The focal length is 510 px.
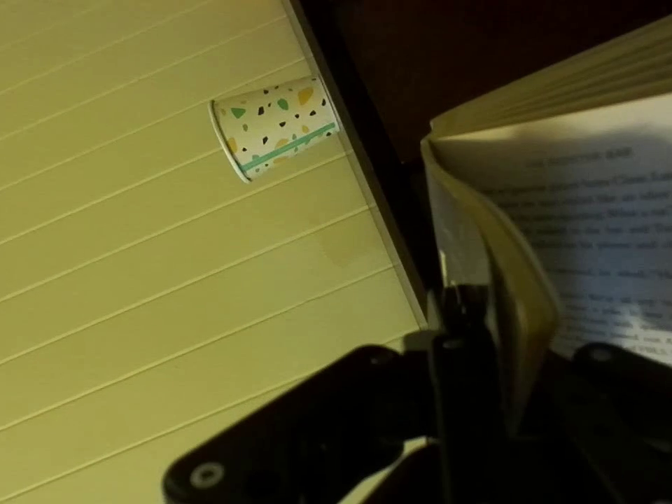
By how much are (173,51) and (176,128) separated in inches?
5.27

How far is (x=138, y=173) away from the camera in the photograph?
0.722m

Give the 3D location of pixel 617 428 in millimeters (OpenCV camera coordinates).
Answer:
(49, 31, 86)

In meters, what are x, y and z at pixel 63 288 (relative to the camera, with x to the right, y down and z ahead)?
(-0.350, 0.047, 0.685)

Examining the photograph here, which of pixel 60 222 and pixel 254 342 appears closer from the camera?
pixel 254 342

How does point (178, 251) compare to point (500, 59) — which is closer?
point (500, 59)

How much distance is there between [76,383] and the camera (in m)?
0.637

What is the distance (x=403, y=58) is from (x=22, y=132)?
2.170 feet

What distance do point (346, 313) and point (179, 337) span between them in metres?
0.205

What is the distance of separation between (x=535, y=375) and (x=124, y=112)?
77.6 centimetres

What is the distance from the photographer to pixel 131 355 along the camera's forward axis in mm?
634

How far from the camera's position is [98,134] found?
2.485 ft

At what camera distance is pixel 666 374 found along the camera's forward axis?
0.108 m

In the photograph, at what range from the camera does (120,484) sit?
588 millimetres

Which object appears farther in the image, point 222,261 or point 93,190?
point 93,190

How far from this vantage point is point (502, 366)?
0.118 meters

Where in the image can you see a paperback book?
(652, 232)

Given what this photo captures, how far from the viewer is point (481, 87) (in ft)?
1.123
